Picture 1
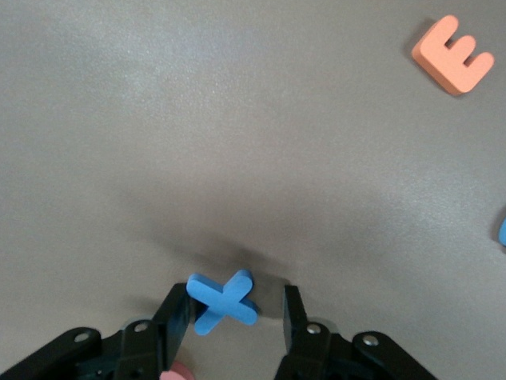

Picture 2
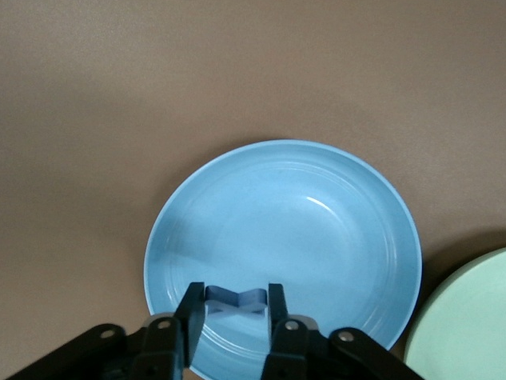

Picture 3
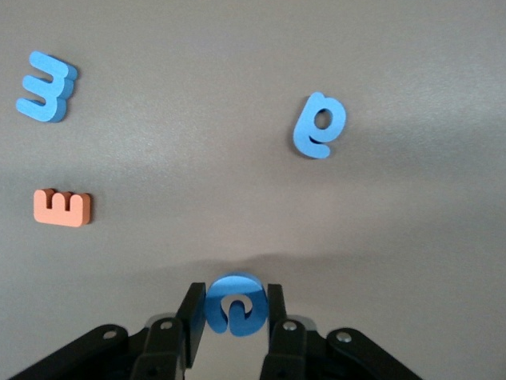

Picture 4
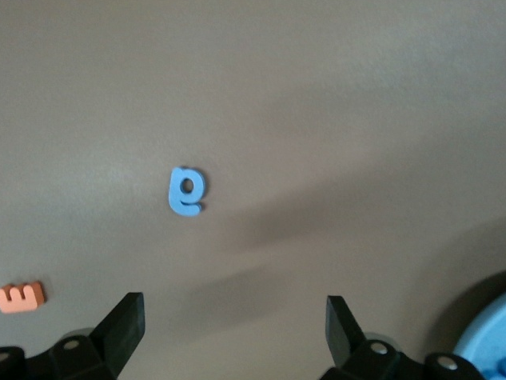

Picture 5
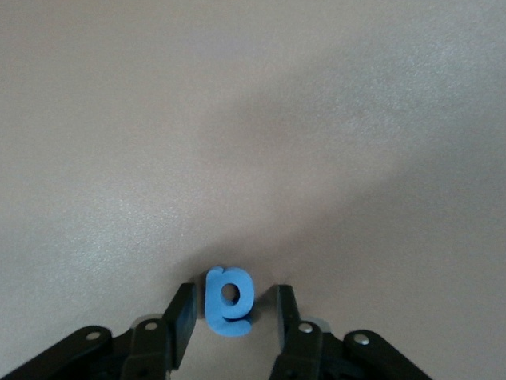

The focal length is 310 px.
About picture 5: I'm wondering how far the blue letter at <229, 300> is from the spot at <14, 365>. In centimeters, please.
Roughly 12.2 centimeters.

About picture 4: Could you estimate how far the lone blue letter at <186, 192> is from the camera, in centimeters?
Roughly 22.3 centimeters.

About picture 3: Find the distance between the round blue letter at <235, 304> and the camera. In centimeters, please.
Roughly 14.8 centimeters.

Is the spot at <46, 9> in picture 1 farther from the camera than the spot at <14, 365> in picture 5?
No.

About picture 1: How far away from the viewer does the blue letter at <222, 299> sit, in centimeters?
Roughly 14.8 centimeters.

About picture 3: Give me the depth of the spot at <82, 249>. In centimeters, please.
Roughly 19.7 centimeters.

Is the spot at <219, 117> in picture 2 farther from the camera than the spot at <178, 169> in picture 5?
Yes.

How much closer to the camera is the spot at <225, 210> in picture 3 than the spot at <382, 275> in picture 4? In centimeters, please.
4.3 centimeters.

